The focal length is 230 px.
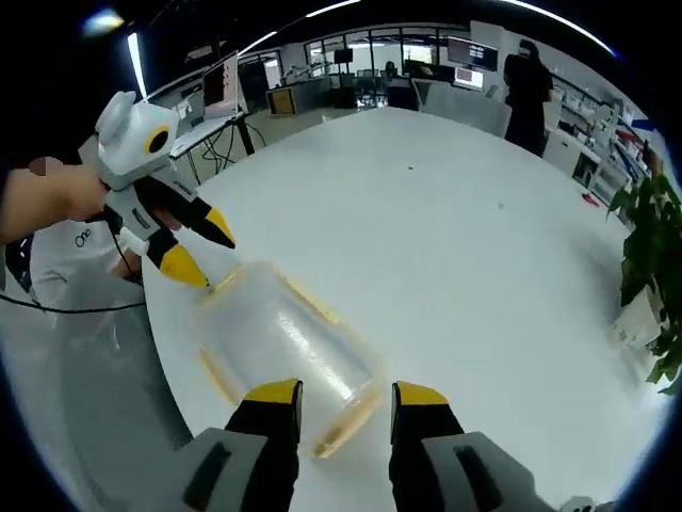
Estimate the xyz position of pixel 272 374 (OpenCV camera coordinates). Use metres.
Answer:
(-0.076, 0.110, 0.218)

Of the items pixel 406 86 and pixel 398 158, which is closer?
pixel 398 158

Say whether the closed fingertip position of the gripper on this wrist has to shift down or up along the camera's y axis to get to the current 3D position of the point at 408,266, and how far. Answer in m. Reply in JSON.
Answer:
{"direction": "up", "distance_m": 0.065}

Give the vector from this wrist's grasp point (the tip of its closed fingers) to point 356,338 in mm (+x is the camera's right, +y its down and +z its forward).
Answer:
(4, 15, 107)

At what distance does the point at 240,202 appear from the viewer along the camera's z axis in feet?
1.437

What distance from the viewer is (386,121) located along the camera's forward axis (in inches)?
27.48

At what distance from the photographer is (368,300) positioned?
0.857ft

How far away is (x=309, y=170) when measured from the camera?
0.480 meters

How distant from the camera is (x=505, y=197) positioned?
360mm

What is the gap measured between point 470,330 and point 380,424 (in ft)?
0.463

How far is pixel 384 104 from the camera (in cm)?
360.4

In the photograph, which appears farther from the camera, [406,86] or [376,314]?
[406,86]

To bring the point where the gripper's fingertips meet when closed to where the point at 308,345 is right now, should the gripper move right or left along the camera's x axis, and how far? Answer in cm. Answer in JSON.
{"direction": "left", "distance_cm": 4.8}

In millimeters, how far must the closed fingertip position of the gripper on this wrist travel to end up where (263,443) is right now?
82

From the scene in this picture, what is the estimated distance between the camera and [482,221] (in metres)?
0.322

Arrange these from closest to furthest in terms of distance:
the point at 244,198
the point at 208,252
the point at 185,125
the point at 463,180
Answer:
the point at 208,252 < the point at 463,180 < the point at 244,198 < the point at 185,125

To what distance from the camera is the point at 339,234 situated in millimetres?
334

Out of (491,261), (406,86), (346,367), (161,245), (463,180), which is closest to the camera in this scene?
(161,245)

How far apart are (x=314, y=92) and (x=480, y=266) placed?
5225 mm

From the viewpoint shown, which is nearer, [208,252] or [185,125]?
[208,252]

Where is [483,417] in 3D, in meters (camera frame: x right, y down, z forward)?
(0.143, 0.146, 0.159)

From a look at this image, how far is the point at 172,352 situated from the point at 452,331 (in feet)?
1.211

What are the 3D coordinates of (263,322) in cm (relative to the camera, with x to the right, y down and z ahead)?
(-9.6, 6.0, 25.8)

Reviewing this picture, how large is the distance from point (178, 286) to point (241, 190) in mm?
275

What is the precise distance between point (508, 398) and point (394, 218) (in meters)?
0.301

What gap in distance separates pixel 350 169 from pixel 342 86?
508.6 centimetres

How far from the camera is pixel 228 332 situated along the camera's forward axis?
0.254 m
